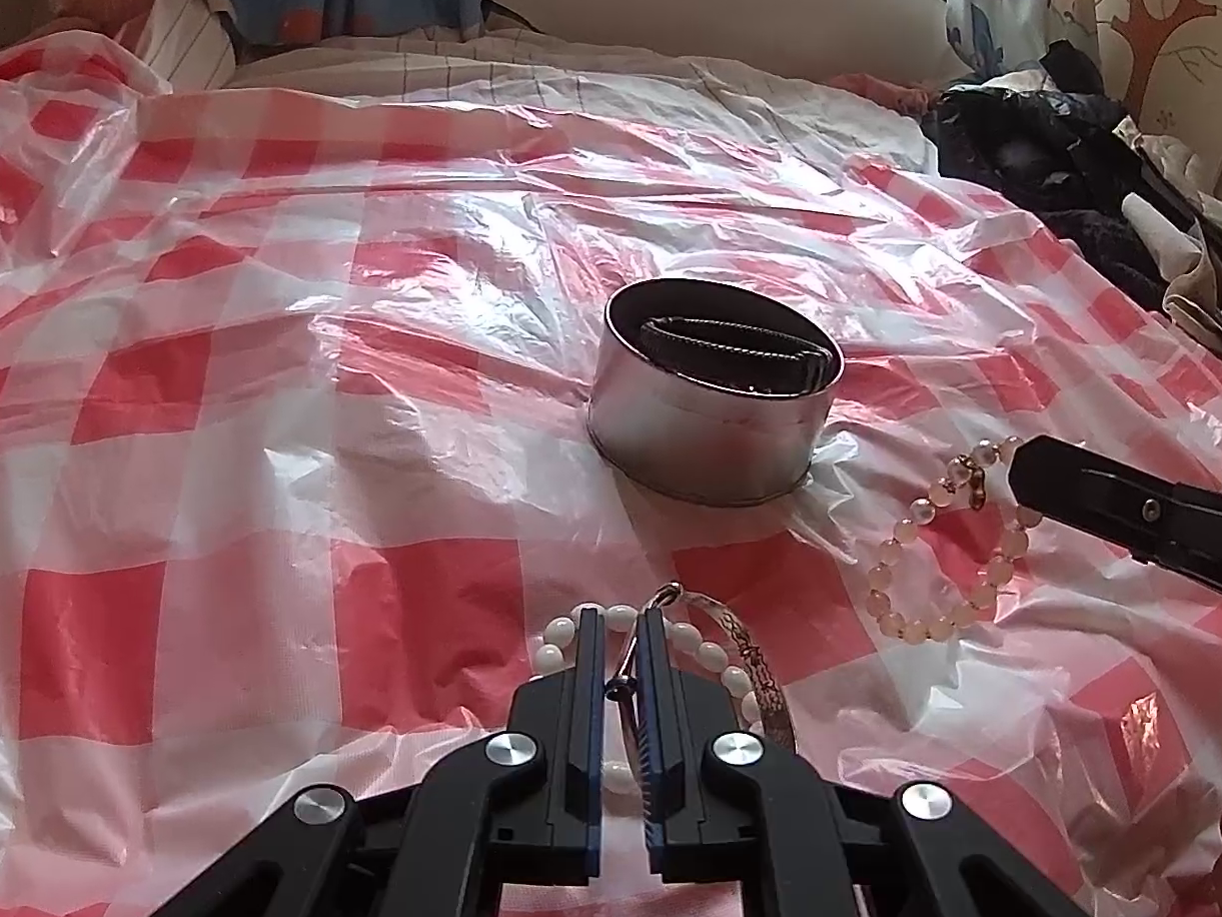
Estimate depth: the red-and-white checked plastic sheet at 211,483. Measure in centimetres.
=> 16.4 cm
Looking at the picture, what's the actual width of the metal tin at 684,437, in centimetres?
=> 8.8 cm
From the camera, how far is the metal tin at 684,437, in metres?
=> 0.216 m
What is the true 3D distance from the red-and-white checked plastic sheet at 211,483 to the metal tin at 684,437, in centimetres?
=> 16.0 cm
